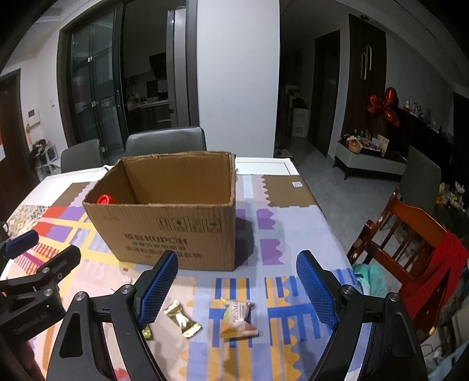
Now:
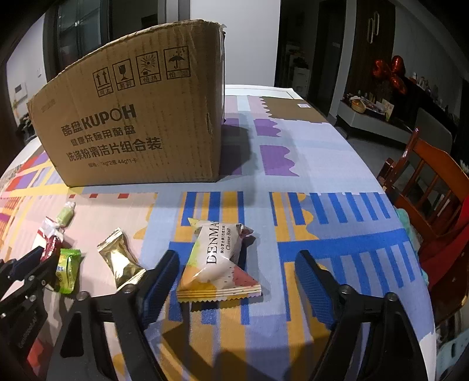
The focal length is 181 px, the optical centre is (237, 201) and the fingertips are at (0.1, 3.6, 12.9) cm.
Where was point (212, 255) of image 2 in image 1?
[235, 318]
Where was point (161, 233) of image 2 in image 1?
[203, 303]
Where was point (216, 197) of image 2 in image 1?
[233, 282]
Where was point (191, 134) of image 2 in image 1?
[220, 254]
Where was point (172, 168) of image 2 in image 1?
[206, 265]
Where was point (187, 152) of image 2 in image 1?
[217, 260]
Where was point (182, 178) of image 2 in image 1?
[212, 269]
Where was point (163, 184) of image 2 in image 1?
[199, 271]
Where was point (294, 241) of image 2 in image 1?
[276, 307]
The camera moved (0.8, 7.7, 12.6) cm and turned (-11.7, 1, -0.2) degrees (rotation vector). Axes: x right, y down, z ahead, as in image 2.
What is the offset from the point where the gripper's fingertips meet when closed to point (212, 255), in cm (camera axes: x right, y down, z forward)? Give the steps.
Same point in image 1: (235, 318)
Lens distortion: large, but it mostly cancels out here
Without the rotation = (235, 318) rotated by (11.7, -1, 0.2) degrees = (232, 271)
Disparity in x = 232 - 212 = 20 px
Pixels from centre = 232 - 237 = -5 px
Depth = (focal length * move right - pixels from centre * move ahead) / disparity = (181 * 0.8 - (-5) * 12.6) / 20 = (144.8 - (-63)) / 20 = 207.8 / 20 = 10.4 cm
Right of the camera = (x - centre x) * depth / focal length = (212 - 237) * 10.4 / 181 = -1.4 cm
Down from the camera = (y - centre y) * depth / focal length = (255 - 201) * 10.4 / 181 = 3.1 cm
From the fingertips = (right, down, depth) - fingertips = (-1.4, 3.1, 10.4) - (0.1, 3.6, 12.9) = (-1.5, -0.5, -2.5) cm
Would closing now pinch that exact spot? maybe
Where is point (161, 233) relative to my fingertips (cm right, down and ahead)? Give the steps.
Same point in image 1: (203, 303)
Lens distortion: large, but it mostly cancels out here
Without the rotation = (203, 303) rotated by (11.7, -1, 0.2) degrees = (203, 259)
Disparity in x = 203 - 161 = 42 px
Pixels from centre = 203 - 237 = -34 px
Depth = (focal length * move right - pixels from centre * move ahead) / disparity = (181 * 0.8 - (-34) * 12.6) / 42 = (144.8 - (-428.4)) / 42 = 573.2 / 42 = 13.6 cm
Right of the camera: about -6.2 cm
Down from the camera: about 2.6 cm
From the fingertips = (right, down, depth) - fingertips = (-6.2, 2.6, 13.6) - (0.1, 3.6, 12.9) = (-6.3, -1.0, 0.7) cm
Would closing now pinch that exact spot? no
